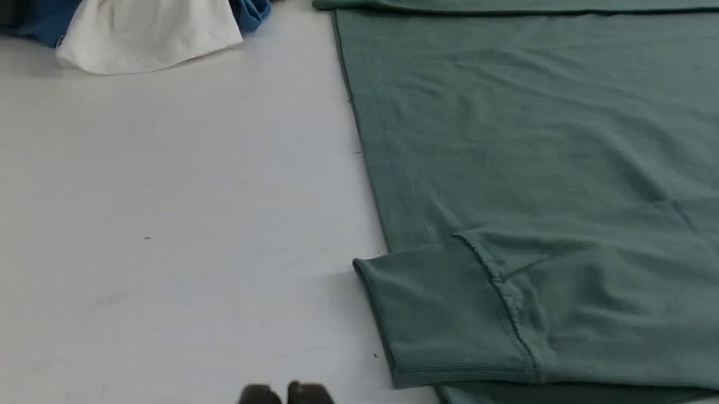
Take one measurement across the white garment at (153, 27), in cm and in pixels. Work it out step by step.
Actual span ≈ 13.0 cm
Endpoints: (69, 27), (237, 27)
Apparent span = 237 − 69 = 168 px
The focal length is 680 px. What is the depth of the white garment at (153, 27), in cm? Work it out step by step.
Depth = focal length × actual span / apparent span = 680 × 13.0 / 168 = 52.6 cm
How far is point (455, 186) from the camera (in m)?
0.390
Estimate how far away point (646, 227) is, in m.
0.349
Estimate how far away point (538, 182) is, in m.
0.387
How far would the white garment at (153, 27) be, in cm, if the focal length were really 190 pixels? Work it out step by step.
Depth = focal length × actual span / apparent span = 190 × 13.0 / 168 = 14.7 cm
